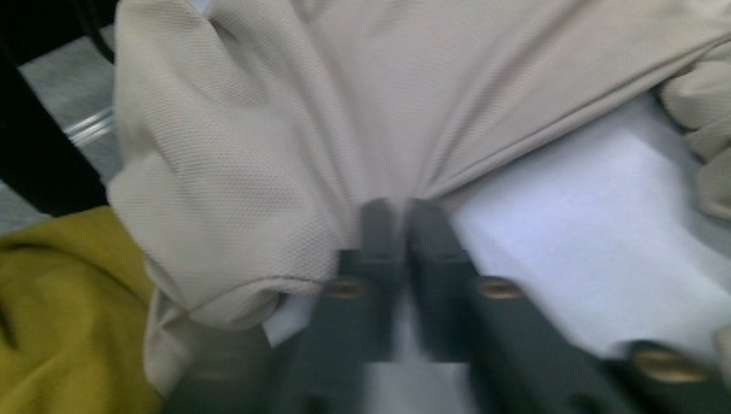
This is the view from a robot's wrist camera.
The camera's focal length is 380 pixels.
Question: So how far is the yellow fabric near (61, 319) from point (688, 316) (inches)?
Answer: 10.0

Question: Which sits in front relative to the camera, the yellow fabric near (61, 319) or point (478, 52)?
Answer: point (478, 52)

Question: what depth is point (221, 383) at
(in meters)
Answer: 0.050

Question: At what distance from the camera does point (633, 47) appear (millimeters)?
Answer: 121

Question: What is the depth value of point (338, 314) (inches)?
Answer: 2.4

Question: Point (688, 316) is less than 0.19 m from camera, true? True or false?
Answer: True.

